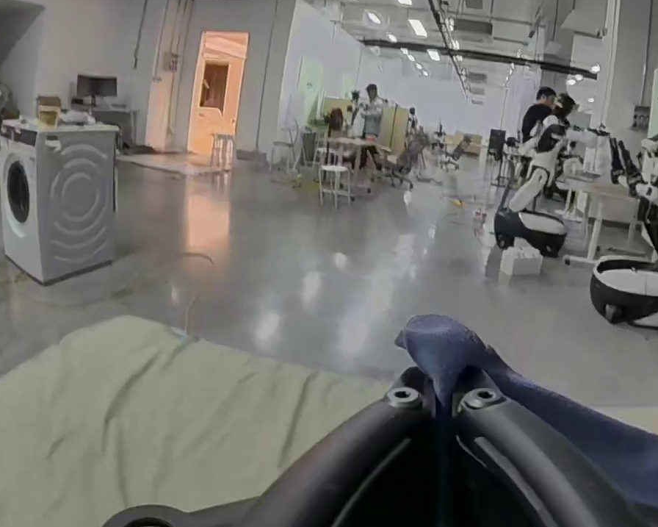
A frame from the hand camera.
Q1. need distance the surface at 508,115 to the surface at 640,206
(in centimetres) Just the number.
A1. 497.1

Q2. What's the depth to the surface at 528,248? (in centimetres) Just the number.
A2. 318.1

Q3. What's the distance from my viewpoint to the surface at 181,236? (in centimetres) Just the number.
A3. 335.1

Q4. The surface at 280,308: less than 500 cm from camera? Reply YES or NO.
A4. YES

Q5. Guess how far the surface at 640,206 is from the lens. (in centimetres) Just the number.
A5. 212.3

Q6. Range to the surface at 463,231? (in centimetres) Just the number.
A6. 430.1

